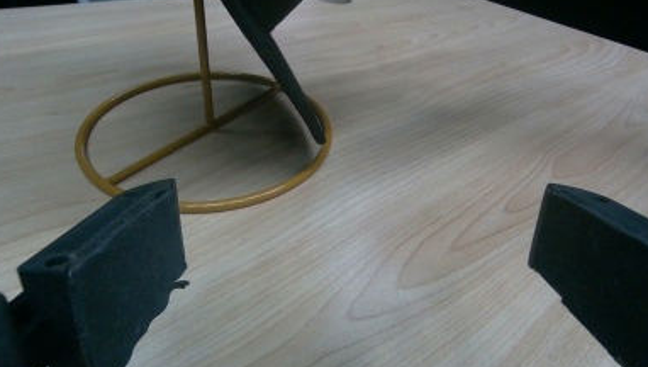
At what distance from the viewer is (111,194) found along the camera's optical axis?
19.1 cm

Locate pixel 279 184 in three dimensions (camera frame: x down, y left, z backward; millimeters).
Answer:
(1, 25, -205)

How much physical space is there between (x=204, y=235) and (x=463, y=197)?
0.146 meters

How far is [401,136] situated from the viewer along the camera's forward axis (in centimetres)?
26.1

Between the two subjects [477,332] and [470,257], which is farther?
[470,257]

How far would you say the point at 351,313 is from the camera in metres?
0.153

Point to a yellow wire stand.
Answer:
(209, 124)

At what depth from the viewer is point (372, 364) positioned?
0.451 feet

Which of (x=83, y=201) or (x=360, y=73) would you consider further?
(x=360, y=73)

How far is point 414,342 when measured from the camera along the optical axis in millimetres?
146

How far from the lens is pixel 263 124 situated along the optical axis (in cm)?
25.8

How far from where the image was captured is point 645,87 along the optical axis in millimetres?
374

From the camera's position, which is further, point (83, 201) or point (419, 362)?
point (83, 201)

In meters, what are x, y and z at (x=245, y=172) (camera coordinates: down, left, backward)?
(-0.006, 0.046, -0.217)

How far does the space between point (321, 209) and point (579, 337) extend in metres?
0.128

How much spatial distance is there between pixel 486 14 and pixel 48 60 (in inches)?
21.47

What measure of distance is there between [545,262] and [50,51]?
0.400 metres

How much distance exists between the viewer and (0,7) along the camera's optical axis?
1254mm
